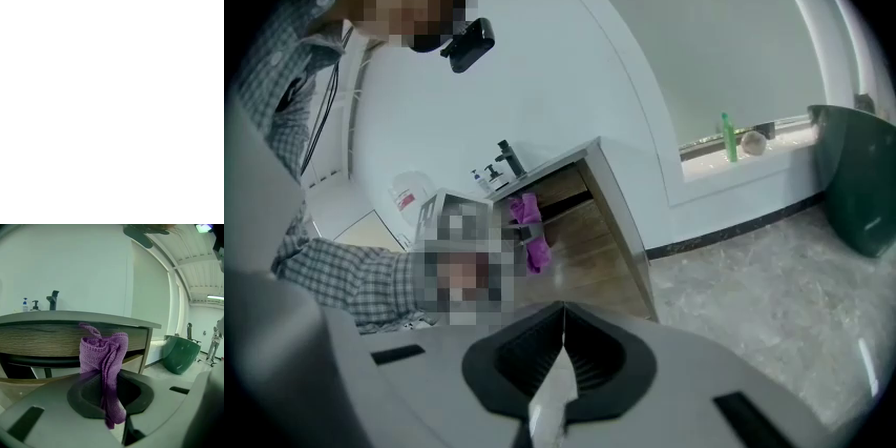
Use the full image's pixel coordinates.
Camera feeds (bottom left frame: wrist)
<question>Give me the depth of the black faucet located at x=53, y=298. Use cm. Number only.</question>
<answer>28.7</answer>
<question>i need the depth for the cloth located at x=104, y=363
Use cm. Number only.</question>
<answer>9.0</answer>
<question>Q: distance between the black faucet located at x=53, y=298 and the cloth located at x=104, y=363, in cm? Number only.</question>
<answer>48.2</answer>
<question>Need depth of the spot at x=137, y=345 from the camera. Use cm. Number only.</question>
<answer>15.7</answer>
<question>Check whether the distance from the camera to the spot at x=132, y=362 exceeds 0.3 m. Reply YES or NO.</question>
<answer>NO</answer>
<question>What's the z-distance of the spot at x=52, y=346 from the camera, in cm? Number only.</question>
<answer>7.7</answer>
